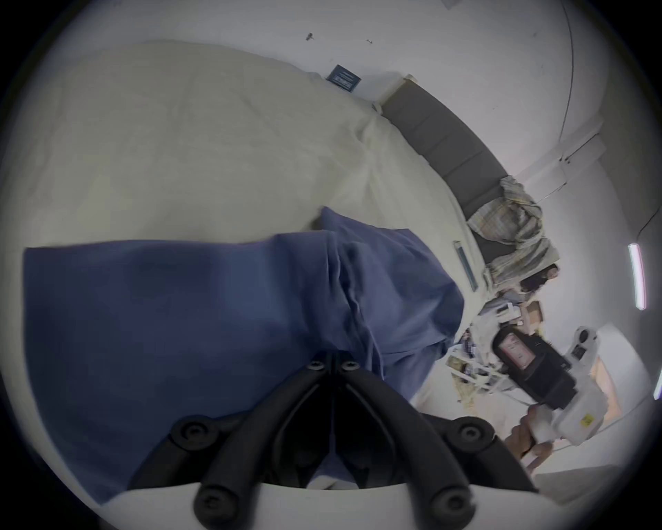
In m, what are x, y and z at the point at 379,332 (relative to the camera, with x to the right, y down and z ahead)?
(0.036, 0.050, 0.139)

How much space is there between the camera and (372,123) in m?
0.517

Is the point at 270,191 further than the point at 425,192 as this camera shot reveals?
No

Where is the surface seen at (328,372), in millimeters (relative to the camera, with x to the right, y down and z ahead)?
(-2, 51, 84)

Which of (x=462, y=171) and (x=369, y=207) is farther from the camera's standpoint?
(x=462, y=171)

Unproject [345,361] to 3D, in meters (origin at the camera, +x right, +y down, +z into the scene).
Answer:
(0.008, 0.049, 0.093)

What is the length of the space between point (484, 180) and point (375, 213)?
0.658m

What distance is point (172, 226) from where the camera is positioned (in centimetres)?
10.5

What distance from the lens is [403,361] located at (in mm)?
150

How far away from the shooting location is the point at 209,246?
111 mm

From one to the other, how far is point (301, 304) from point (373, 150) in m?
0.403

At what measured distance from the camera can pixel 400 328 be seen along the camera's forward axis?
15.2 cm

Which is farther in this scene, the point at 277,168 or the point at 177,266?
the point at 277,168

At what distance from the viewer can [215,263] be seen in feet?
0.356

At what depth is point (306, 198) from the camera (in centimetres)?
19.8

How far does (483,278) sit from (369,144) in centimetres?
56.7

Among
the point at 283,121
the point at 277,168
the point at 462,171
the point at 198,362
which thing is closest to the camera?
the point at 198,362

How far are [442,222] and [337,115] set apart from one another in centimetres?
40.0

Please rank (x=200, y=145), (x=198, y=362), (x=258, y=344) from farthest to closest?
(x=200, y=145)
(x=258, y=344)
(x=198, y=362)

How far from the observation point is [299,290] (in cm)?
12.9

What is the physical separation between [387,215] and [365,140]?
0.218 metres

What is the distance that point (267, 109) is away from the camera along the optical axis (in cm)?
23.3

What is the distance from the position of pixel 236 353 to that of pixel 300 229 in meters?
0.117
